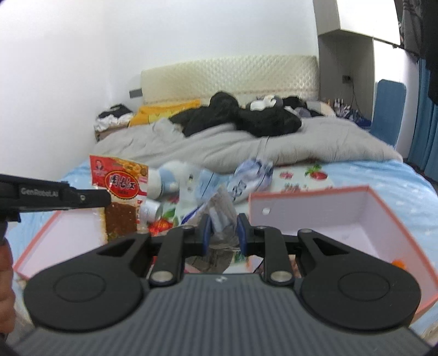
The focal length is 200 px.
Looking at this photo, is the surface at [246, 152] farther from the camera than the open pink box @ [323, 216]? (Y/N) Y.
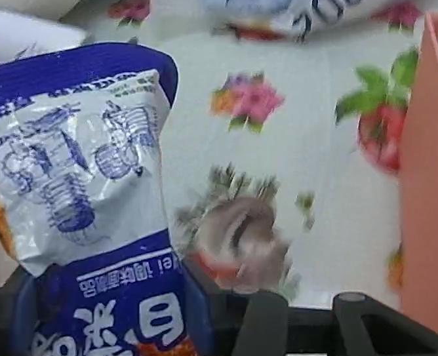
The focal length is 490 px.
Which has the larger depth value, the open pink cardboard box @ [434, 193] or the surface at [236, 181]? Between the open pink cardboard box @ [434, 193] and the surface at [236, 181], the one lying at greater depth is the surface at [236, 181].
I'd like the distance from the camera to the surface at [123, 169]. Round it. The surface at [123, 169] is at a depth of 13 cm.
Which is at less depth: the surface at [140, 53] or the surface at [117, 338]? Of the surface at [140, 53] and the surface at [117, 338], the one in front from the camera's view is the surface at [117, 338].
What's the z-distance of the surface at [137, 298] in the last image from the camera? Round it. The surface at [137, 298] in the last image has a depth from the camera of 12 cm.
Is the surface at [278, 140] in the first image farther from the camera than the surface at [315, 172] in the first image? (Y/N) Y.
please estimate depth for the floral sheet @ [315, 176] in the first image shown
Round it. The range from the camera to the floral sheet @ [315, 176] in the first image shown is 69 cm.
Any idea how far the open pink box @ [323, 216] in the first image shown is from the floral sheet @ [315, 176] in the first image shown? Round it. The direct distance between the open pink box @ [323, 216] in the first image shown and the floral sheet @ [315, 176] in the first image shown works out to 28 cm.
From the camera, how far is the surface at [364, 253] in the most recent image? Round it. Measured from the camera, the surface at [364, 253] in the most recent image is 30 cm away.
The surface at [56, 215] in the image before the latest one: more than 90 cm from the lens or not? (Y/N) N.
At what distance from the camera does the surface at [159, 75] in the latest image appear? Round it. Looking through the camera, the surface at [159, 75] in the latest image is about 15 cm away.
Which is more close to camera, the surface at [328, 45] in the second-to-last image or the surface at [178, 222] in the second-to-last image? Of the surface at [328, 45] in the second-to-last image and the surface at [178, 222] in the second-to-last image, the lower depth value goes to the surface at [178, 222] in the second-to-last image.
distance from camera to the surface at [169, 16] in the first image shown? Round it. The distance between the lens and the surface at [169, 16] in the first image shown is 163 cm.
